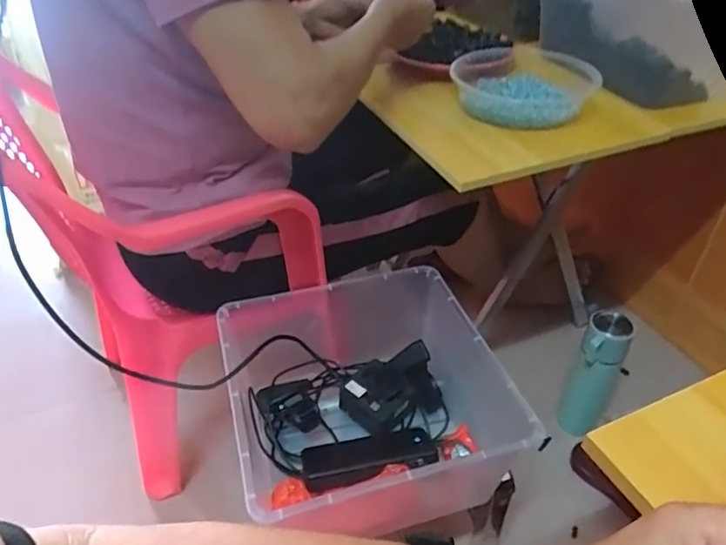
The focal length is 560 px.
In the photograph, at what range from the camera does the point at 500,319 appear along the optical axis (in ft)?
4.13

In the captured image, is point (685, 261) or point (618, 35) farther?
point (685, 261)

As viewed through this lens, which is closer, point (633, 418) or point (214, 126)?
point (633, 418)

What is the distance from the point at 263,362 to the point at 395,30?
0.46 m

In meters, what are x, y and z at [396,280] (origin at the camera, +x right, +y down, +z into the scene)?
(0.048, 0.012, 0.792)

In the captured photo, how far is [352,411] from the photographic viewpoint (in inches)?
29.46

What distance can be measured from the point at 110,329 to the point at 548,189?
2.371 ft

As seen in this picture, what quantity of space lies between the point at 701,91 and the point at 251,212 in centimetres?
63.3

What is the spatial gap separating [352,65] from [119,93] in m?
0.22

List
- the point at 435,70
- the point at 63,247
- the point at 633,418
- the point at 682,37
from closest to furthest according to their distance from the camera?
the point at 633,418 → the point at 63,247 → the point at 682,37 → the point at 435,70

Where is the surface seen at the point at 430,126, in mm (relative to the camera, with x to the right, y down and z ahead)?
(113, -244, 929)

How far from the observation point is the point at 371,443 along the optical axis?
0.68 meters

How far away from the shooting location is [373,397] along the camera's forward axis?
2.338ft

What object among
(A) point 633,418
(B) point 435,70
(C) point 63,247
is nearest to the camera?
(A) point 633,418

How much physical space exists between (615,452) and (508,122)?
1.489ft

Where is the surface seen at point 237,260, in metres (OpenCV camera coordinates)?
(-0.158, -0.015, 0.700)

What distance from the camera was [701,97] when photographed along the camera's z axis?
2.526 feet

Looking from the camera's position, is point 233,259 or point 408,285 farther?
point 408,285

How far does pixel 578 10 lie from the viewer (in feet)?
2.63

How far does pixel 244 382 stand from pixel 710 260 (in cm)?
91.7

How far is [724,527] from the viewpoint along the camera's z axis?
0.24 m

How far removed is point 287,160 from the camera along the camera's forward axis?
0.75 metres

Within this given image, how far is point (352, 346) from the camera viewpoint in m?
0.86
